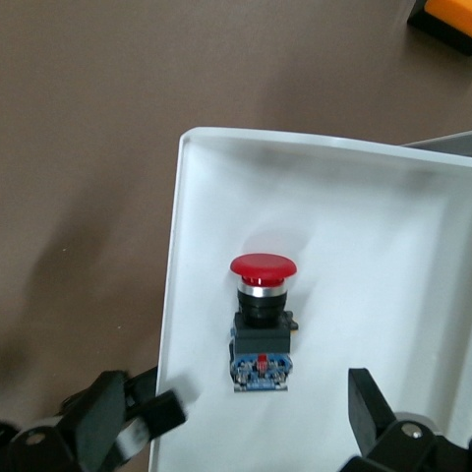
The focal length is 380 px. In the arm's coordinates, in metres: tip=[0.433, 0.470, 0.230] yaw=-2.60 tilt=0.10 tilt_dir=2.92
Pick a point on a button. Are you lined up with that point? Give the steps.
Button: at (262, 320)
Spot straight below the gripper: (232, 302)
Gap right in the picture ≈ 0.016 m
Gap up in the picture ≈ -0.002 m
Picture right, in the arm's axes = (cos(yaw), sin(yaw)) = (cos(-2.60), sin(-2.60)) = (-0.857, -0.516)
Picture up, in the arm's axes = (-sin(yaw), cos(yaw)) = (0.516, -0.857)
Move = gap right · picture right + gap up · picture up = 0.016 · (-0.857, -0.516) + (-0.002) · (0.516, -0.857) = (-0.015, -0.007) m
Target = tip + move = (0.433, 0.470) + (-0.015, -0.007) = (0.418, 0.463) m
Length of the move = √((-0.015)² + (-0.007)²) = 0.017 m
Lined up (within 0.02 m)? 0.017 < 0.02, so yes
